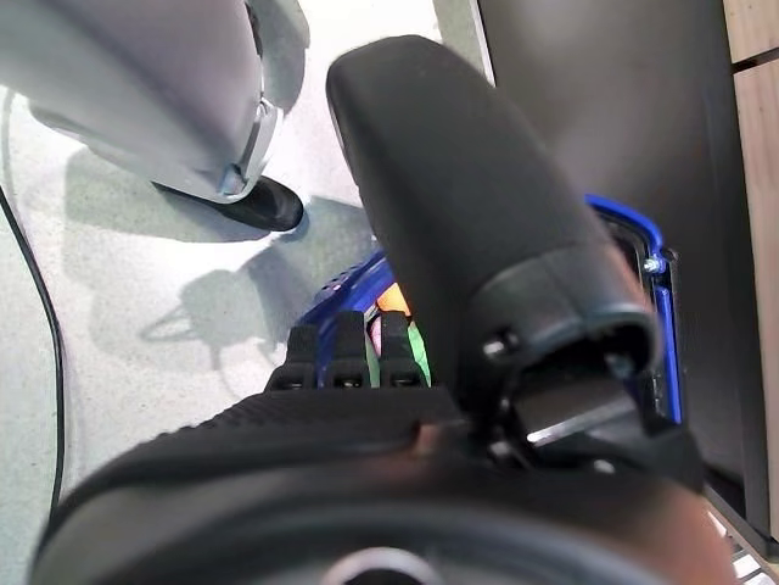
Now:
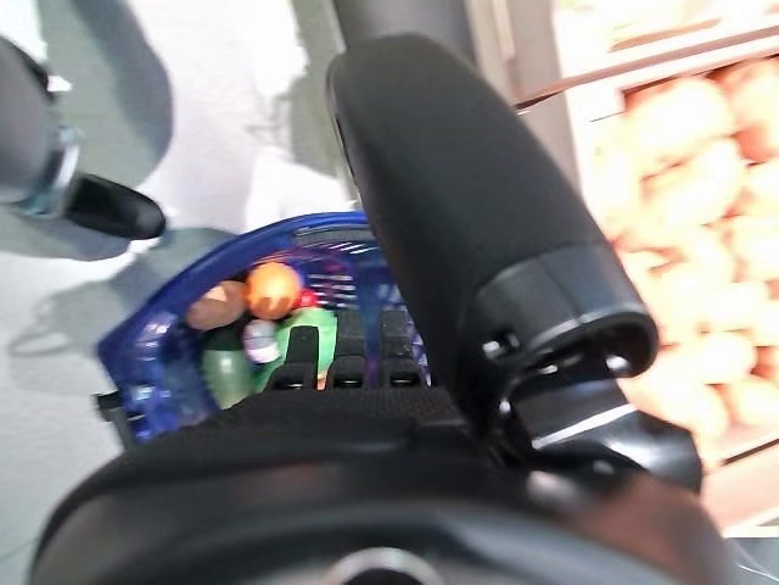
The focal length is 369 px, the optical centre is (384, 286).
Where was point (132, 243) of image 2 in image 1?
[271, 233]
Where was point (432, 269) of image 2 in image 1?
on the gripper
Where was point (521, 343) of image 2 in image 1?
on the gripper
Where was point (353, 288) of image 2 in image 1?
hidden
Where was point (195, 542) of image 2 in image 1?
on the gripper
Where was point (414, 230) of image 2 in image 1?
on the gripper
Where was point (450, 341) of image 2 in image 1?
on the gripper
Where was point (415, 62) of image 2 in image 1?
on the gripper
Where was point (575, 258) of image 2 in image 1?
on the gripper
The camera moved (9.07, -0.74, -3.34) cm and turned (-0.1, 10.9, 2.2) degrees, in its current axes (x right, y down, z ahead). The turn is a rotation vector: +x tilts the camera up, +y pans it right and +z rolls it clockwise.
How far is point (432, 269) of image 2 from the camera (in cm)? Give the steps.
Match in image 1: it moves with the camera, so can't triangulate
Estimated depth ≈ 6.2 cm
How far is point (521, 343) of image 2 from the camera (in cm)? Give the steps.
Match in image 1: it moves with the camera, so can't triangulate
Estimated depth ≈ 5.2 cm
